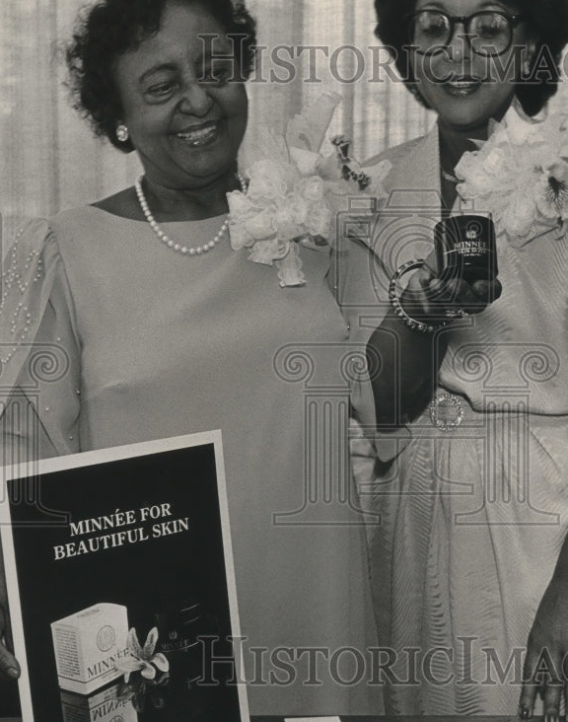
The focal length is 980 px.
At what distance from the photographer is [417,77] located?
137cm

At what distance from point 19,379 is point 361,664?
654 mm

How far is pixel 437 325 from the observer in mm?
1362

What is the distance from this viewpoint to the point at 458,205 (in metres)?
1.36

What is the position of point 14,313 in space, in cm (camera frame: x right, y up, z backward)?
(-36, 6, -133)

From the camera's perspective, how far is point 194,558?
40.7 inches

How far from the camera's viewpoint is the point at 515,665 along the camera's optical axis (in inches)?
55.4

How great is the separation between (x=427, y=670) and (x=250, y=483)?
1.30ft

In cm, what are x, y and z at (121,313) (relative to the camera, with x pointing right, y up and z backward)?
(-22, 6, -134)

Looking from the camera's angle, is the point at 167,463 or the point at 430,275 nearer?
the point at 167,463

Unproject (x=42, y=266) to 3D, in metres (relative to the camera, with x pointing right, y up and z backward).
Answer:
(-0.32, 0.13, -1.33)

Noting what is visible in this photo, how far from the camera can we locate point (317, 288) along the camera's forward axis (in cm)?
139

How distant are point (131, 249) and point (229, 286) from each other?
143mm

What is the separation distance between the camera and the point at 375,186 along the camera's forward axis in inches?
54.0

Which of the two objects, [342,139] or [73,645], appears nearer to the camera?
[73,645]

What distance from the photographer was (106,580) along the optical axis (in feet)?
3.22

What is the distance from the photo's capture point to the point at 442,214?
1.37 m

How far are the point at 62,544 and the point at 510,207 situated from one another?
74 cm

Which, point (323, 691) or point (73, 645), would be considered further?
point (323, 691)

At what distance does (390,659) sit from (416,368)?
1.46 ft

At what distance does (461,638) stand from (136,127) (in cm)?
87
